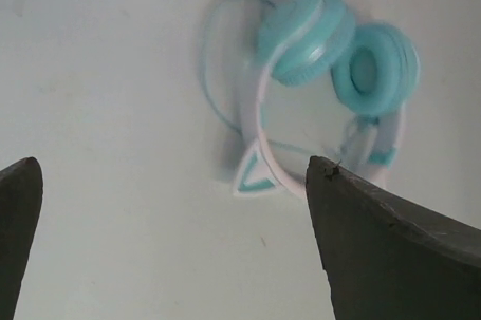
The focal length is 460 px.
Prompt: Scanning sideways across the image, starting from which edge, left or right, would the headphones turn up sooner?
Response: right

Prompt: Is the horizontal gap from the headphones to the right edge bigger than half the image width?
Response: no

Prompt: Would a small rightward shift of the gripper, as seen by the wrist camera, take it away from or toward the cat ear?
Response: toward

Prompt: If this photo were flipped upside down, would the cat ear appear below the headphones?
Response: no

